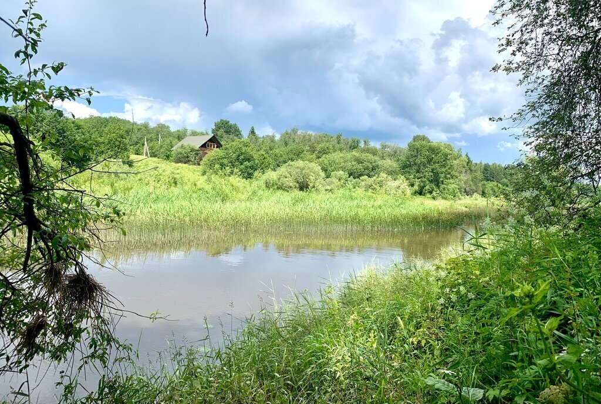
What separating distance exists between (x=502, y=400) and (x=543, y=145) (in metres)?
3.98

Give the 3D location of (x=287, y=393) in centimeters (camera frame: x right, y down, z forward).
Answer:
(-10, 147, 303)

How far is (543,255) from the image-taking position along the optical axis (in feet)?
8.63

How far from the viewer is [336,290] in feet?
21.1

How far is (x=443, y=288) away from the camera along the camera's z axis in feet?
11.0

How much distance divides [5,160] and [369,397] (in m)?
2.62

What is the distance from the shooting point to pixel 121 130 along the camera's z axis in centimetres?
451

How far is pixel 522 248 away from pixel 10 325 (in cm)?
334

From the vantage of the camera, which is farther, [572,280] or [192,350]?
[192,350]

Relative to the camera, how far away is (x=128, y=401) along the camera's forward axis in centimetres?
291

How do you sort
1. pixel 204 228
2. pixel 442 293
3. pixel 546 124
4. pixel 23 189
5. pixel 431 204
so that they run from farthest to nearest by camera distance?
1. pixel 431 204
2. pixel 204 228
3. pixel 546 124
4. pixel 442 293
5. pixel 23 189

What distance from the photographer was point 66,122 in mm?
4043

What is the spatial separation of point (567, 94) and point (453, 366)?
156 inches

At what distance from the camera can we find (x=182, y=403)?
290 cm

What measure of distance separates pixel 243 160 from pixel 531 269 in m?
30.0

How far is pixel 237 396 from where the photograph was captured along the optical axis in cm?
293

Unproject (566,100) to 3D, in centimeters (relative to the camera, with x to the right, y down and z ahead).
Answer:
(308, -117, 456)

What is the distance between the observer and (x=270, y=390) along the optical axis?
10.2 ft

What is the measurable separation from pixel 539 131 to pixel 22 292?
18.2ft

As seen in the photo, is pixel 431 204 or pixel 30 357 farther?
pixel 431 204

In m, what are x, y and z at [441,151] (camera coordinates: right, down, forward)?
(12.60, -4.48, 35.19)

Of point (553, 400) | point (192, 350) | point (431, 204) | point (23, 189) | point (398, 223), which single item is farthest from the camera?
point (431, 204)

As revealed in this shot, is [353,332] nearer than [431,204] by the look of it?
Yes
